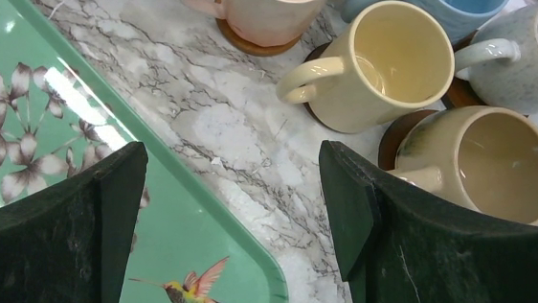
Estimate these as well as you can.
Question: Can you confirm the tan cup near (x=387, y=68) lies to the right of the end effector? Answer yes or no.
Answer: Yes

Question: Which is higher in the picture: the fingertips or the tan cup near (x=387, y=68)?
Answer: The tan cup near (x=387, y=68)

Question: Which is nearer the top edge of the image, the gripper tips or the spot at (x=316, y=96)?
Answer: The spot at (x=316, y=96)

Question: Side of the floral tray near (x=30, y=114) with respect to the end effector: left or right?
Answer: Left

